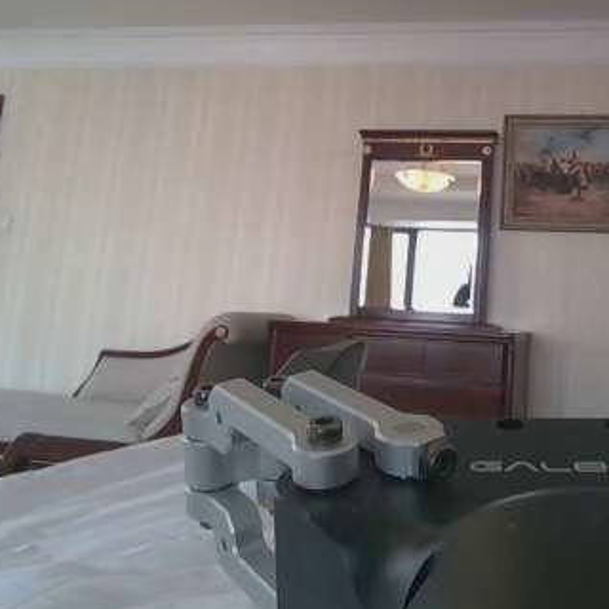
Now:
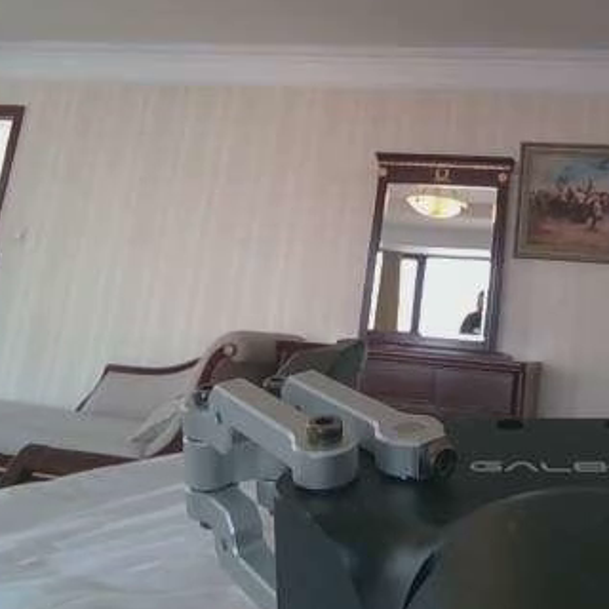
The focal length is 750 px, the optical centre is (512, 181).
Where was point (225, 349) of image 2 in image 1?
[217, 331]
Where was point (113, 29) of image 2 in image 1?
[88, 14]
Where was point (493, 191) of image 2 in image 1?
[478, 164]
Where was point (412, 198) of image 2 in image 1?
[399, 173]
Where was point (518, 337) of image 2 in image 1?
[507, 309]
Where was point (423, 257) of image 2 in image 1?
[413, 231]
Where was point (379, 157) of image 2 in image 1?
[363, 134]
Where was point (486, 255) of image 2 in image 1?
[473, 227]
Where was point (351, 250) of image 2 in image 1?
[339, 227]
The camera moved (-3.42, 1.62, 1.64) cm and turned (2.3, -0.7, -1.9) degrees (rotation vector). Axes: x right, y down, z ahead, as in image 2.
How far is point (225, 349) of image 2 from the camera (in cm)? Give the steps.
Match in image 1: (217, 331)
Lens distortion: small
With the camera's turn undone = (217, 331) rotated by (-2.3, 0.7, 1.9) degrees = (220, 352)
Disparity in x = 220 - 225 = -5 px, too small to triangulate
Depth by eye ≈ 306.0 cm
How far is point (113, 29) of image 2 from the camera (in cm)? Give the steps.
Match in image 1: (88, 14)
Lens distortion: small
With the camera's turn undone = (88, 14) rotated by (-2.3, 0.7, 1.9) degrees = (109, 33)
Disparity in x = 109 - 113 = -4 px, too small to triangulate
Depth by eye ≈ 401.4 cm
